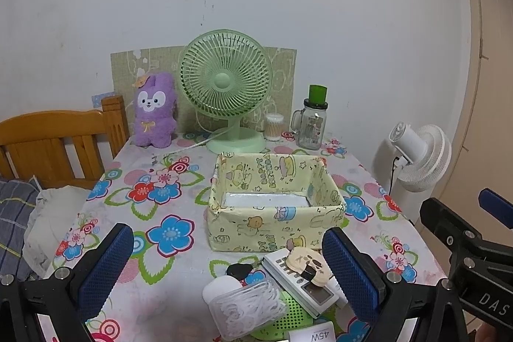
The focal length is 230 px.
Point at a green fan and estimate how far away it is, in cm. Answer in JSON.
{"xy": [225, 69], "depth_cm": 46.0}
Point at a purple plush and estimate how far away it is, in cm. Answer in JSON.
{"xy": [155, 124], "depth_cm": 63.0}
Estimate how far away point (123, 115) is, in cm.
69.5
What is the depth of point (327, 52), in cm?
65.2
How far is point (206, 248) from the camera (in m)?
0.35
